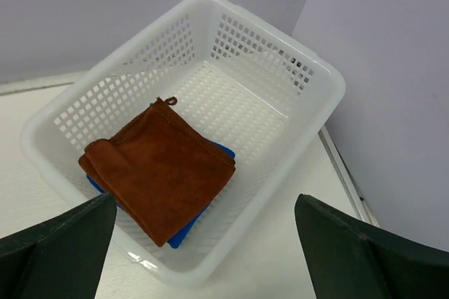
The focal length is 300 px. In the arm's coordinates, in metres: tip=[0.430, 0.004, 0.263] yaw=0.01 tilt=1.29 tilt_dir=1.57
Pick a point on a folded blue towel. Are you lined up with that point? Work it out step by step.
Folded blue towel: pixel (185, 232)
Spot straight below the gripper: (194, 251)
Offset right in the image ≈ -0.012 m
Offset up in the image ≈ 0.022 m
Image right, in the arm's axes = (cos(yaw), sin(yaw)) = (cos(0.01), sin(0.01)) = (1.000, 0.010)
Image up, in the arm's axes = (-sin(yaw), cos(yaw)) = (-0.010, 1.000)
Move = offset right · image right + offset up · image up = -0.012 · (1.000, 0.010) + 0.022 · (-0.010, 1.000) = (-0.012, 0.022) m
New position = tip + move = (0.430, 0.004) + (-0.012, 0.022) = (0.418, 0.026) m
Length of the move = √((-0.012)² + 0.022²) = 0.025 m
Lined up (within 0.02 m)? 0.025 ≥ 0.02, so no
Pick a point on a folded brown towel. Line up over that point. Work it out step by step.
Folded brown towel: pixel (163, 167)
Spot straight below the gripper: (194, 251)
Offset right in the image ≈ -0.042 m
Offset up in the image ≈ 0.101 m
Image right, in the arm's axes = (cos(yaw), sin(yaw)) = (cos(0.01), sin(0.01)) = (1.000, 0.010)
Image up, in the arm's axes = (-sin(yaw), cos(yaw)) = (-0.010, 1.000)
Move = offset right · image right + offset up · image up = -0.042 · (1.000, 0.010) + 0.101 · (-0.010, 1.000) = (-0.043, 0.101) m
New position = tip + move = (0.430, 0.004) + (-0.043, 0.101) = (0.387, 0.105) m
Length of the move = √((-0.043)² + 0.101²) = 0.110 m
Lined up before moving (within 0.02 m)? 0.110 ≥ 0.02, so no
